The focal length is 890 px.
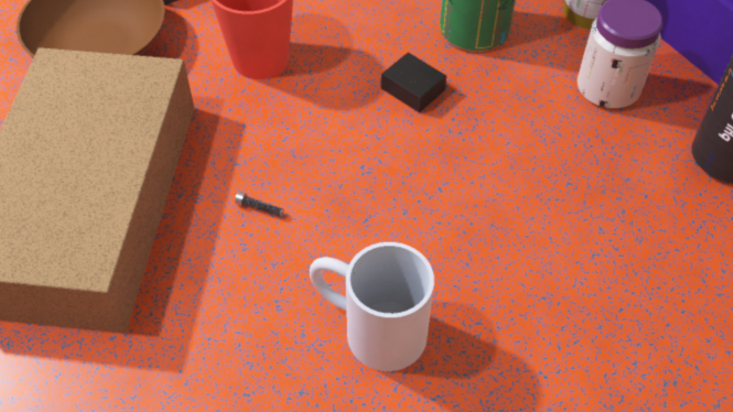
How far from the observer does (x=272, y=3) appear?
0.893 metres

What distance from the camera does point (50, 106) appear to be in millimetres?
787

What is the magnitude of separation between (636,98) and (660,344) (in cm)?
26.3

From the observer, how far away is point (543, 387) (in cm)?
70.3

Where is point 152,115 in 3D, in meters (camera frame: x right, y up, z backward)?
(-0.188, 0.080, -0.782)

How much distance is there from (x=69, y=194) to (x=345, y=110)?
0.279 m

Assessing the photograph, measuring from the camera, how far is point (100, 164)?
0.748 m

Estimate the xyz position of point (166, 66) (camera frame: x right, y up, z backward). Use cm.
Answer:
(-18.3, 12.8, -81.7)

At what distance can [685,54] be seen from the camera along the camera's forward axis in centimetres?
91.8

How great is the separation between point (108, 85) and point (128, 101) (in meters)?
0.029

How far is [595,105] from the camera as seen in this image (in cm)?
88.1

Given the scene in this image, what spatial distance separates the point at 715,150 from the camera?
79.9cm

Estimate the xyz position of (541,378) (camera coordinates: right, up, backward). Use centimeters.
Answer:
(13.9, -13.6, -70.7)

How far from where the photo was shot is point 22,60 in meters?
0.915

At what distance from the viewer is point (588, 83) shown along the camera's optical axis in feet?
2.836
